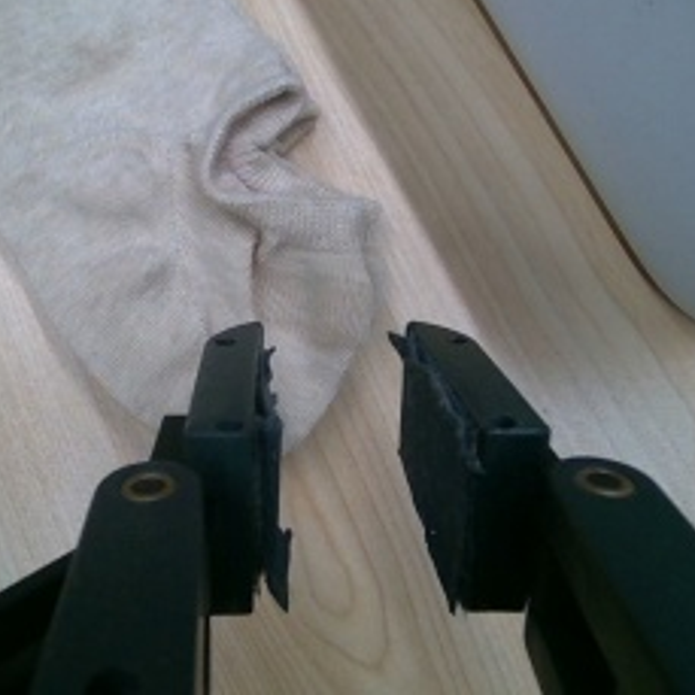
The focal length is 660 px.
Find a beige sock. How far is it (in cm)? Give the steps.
Position in the image: (128, 110)
Edge pixels: (13, 258), (298, 84)
Span in the image = sqrt((298 - 13)^2 + (258 - 84)^2) = 334 px
Physical span ≈ 8.6 cm
Depth = focal length * physical span / span in the image = 660 * 8.6 / 334 = 17.0 cm
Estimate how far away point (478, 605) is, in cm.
7.6
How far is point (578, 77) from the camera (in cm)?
15.4
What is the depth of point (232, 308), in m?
0.166
